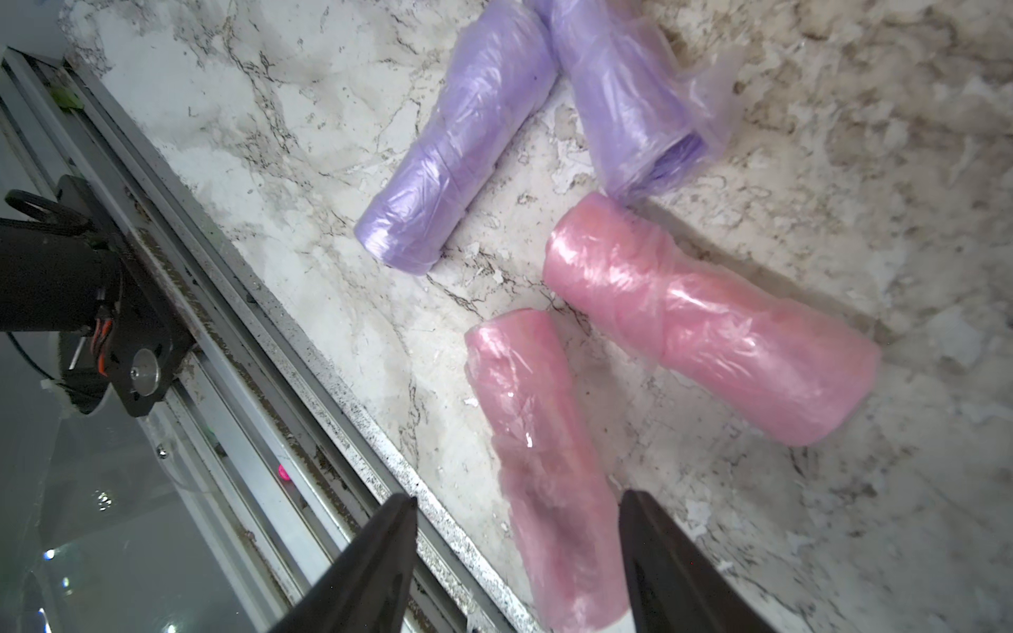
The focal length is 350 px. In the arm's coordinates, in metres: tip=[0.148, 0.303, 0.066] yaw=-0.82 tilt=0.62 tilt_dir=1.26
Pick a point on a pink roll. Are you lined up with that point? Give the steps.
Pink roll: pixel (543, 427)
Where the gripper would land, going straight down: (536, 481)
Offset right in the image: about 0.002 m
Offset up in the image: about 0.016 m
Image right, in the arm's axes = (cos(yaw), sin(yaw)) = (cos(-0.82), sin(-0.82)) = (0.682, -0.731)
Image up, in the arm's axes = (-sin(yaw), cos(yaw)) = (0.731, 0.682)
Move = offset right * image right + offset up * image up = 0.002 * (0.682, -0.731) + 0.016 * (0.731, 0.682) = (0.013, 0.009) m
Goal = tip + move = (0.148, 0.303) + (0.013, 0.009) = (0.161, 0.312) m
Distance to move = sqrt(0.013^2 + 0.009^2) = 0.016 m
Lined up (within 0.02 m)? 0.016 < 0.02, so yes
